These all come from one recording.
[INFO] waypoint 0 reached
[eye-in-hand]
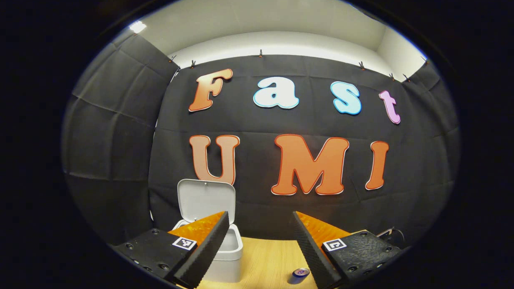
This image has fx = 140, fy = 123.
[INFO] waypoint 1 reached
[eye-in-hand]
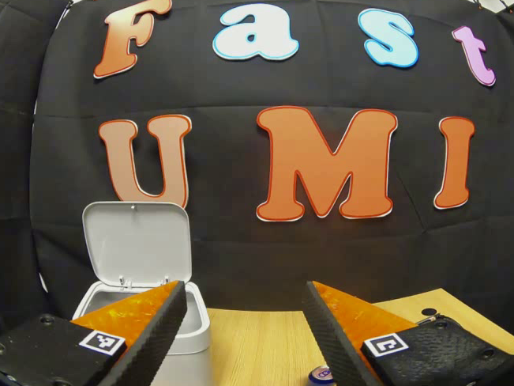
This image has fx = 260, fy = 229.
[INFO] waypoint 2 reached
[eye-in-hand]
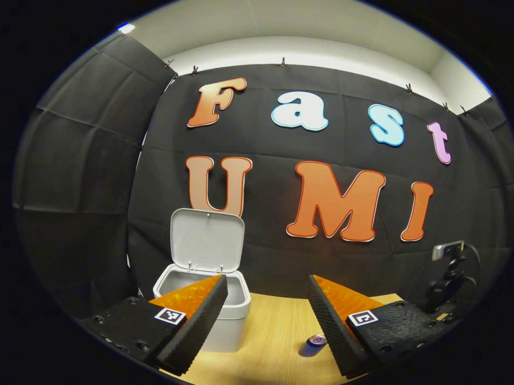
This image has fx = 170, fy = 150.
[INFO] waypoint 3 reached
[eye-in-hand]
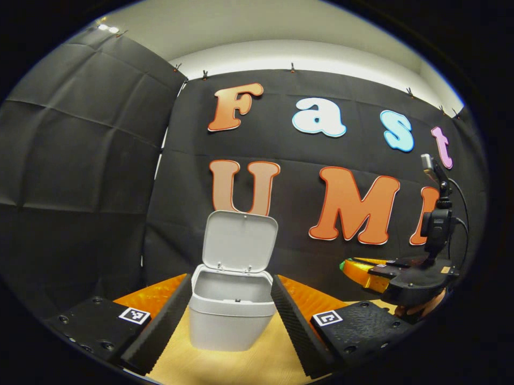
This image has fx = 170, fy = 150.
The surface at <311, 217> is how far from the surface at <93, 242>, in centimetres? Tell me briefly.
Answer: Close to 100 cm.
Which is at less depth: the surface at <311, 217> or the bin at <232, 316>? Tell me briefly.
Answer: Looks like the bin at <232, 316>.
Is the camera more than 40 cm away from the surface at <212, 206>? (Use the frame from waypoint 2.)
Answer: yes
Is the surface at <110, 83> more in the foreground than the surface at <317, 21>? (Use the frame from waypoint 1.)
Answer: no
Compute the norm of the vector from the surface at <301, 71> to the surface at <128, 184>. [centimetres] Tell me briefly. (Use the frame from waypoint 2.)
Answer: Roughly 116 cm.
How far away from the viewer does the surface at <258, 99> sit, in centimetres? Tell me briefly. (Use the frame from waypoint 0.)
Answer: Close to 72 cm.
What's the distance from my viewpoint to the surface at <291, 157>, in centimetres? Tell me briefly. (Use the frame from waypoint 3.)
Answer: Close to 73 cm.
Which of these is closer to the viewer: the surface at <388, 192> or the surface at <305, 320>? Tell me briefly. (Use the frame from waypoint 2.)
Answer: Looks like the surface at <305, 320>.
